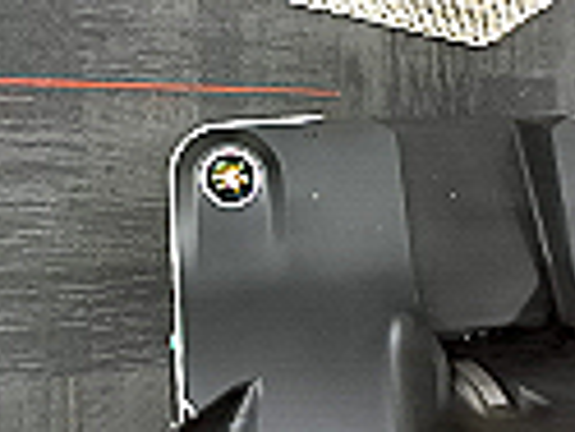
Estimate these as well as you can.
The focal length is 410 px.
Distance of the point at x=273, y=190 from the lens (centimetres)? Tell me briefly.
The point at x=273, y=190 appears at a camera distance of 39.4 centimetres.
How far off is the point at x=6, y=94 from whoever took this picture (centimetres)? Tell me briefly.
The estimated depth of the point at x=6, y=94 from the camera is 60.3 centimetres.
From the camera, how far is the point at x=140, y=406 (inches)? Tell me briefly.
In camera coordinates, the point at x=140, y=406 has a depth of 25.1 inches.
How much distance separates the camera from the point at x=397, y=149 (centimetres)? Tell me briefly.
The point at x=397, y=149 is at a depth of 42.6 centimetres.
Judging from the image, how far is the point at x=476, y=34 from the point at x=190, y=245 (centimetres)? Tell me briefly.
The point at x=476, y=34 and the point at x=190, y=245 sit about 61.7 centimetres from each other.
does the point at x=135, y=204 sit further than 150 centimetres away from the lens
No
